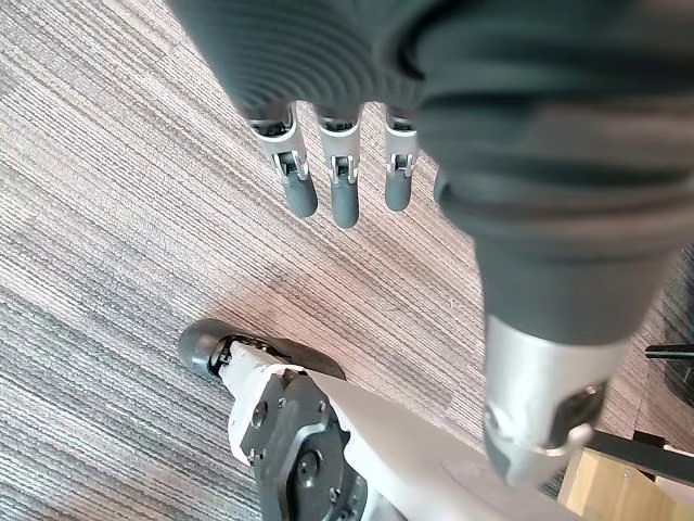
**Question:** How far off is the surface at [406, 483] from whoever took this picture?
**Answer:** 8.2 cm

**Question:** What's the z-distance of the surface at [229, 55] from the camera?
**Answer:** 7.1 cm

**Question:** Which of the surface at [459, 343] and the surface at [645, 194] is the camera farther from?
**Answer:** the surface at [459, 343]

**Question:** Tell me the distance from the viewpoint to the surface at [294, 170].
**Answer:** 15.2 cm

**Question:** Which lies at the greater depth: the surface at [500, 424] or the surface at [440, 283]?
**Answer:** the surface at [440, 283]

